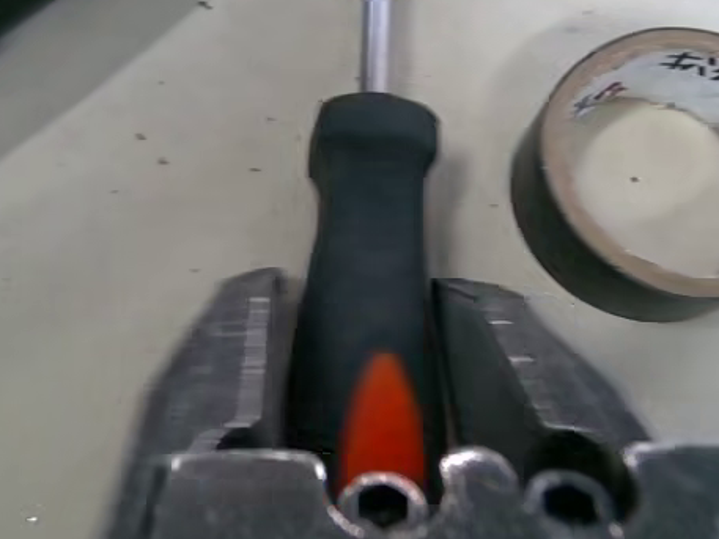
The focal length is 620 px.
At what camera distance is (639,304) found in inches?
4.18

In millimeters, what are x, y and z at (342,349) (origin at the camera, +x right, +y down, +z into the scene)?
(-2, 11, 85)

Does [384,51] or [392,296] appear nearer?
[392,296]

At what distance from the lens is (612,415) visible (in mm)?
66

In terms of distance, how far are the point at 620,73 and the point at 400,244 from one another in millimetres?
57

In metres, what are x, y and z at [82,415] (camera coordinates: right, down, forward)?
(-0.045, 0.024, 0.096)

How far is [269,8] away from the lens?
0.418 ft

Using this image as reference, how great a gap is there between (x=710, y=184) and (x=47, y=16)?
0.134 meters

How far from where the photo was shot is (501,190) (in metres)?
0.120

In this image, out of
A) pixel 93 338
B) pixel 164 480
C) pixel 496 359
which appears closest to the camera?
pixel 164 480

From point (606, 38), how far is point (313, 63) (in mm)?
62

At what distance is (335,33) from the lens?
126 millimetres

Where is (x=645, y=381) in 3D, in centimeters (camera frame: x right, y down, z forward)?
(4.9, 1.9, 11.0)

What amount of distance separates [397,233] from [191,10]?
0.231 feet

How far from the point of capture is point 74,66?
0.390 feet

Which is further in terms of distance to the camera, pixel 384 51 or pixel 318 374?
pixel 384 51

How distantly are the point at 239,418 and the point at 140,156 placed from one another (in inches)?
2.76

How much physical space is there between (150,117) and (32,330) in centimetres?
4.6

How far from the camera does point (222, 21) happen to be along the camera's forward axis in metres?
0.125

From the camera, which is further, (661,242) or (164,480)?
(661,242)

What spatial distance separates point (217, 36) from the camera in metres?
0.124

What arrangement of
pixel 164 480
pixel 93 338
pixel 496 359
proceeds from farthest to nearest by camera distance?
pixel 93 338, pixel 496 359, pixel 164 480

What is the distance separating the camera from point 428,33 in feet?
0.419
